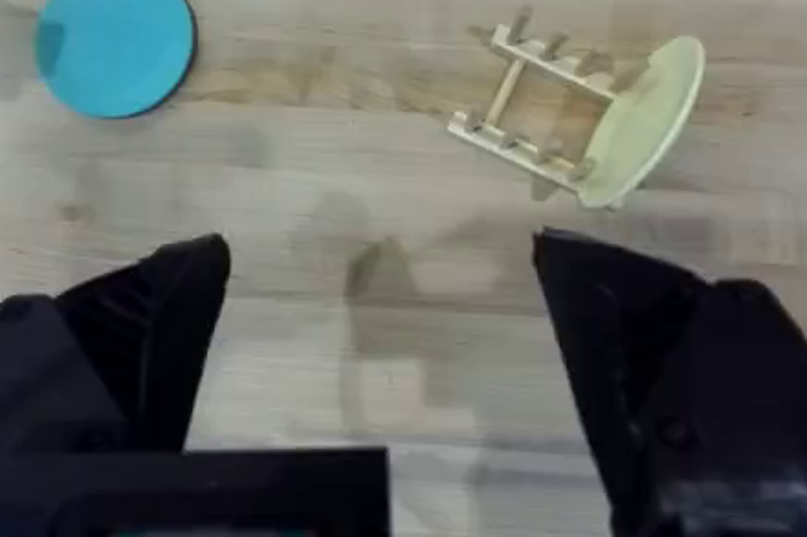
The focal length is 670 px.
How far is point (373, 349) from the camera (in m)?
0.456
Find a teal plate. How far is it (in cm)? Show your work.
Pixel: (114, 35)
Endpoints: (35, 40), (195, 40)
Size in the image = 195 - 35 = 160 px
Real size ~ 11.7 cm
Depth = focal length * real size / size in the image = 670 * 11.7 / 160 = 49.0 cm
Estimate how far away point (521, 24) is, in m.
0.462
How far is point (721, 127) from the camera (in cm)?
46.2
